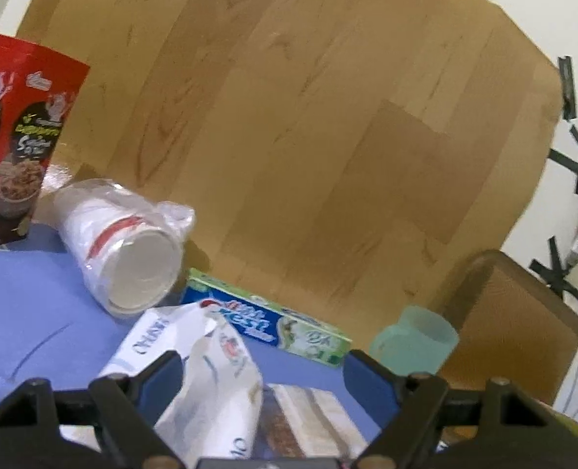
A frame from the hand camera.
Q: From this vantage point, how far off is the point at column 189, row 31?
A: about 37.4 cm
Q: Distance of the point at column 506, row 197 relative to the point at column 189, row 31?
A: about 46.9 cm
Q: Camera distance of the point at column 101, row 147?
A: about 40.2 cm
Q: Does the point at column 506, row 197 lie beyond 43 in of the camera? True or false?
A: false
